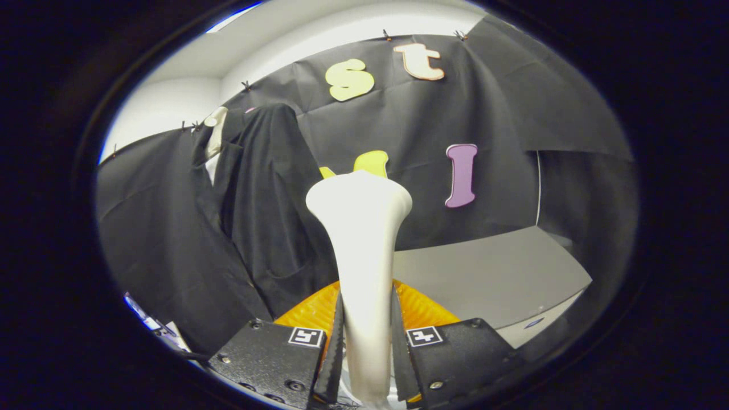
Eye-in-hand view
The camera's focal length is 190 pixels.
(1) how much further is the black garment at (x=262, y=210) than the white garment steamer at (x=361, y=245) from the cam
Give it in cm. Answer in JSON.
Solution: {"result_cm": 18}
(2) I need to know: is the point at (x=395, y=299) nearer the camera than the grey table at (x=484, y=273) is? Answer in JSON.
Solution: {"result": true}
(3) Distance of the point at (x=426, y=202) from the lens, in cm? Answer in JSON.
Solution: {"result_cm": 70}
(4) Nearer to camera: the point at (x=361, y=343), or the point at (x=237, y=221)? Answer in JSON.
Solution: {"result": "point at (x=361, y=343)"}
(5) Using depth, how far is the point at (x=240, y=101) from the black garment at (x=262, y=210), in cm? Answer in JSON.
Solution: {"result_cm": 93}
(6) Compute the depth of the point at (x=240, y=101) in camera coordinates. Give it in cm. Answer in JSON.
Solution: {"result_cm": 65}
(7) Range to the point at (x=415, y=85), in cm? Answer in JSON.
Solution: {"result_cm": 53}
